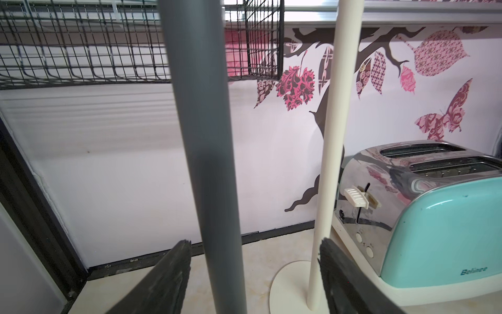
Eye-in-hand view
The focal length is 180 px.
Looking through the wrist camera, on which side of the gripper would you find the mint-green toaster: right or left?
A. left
B. right
Answer:
B
Which side of the mint-green toaster do I nudge, right or left, so it ends up farther from the middle of the image?
A. left
B. right
Answer:
A
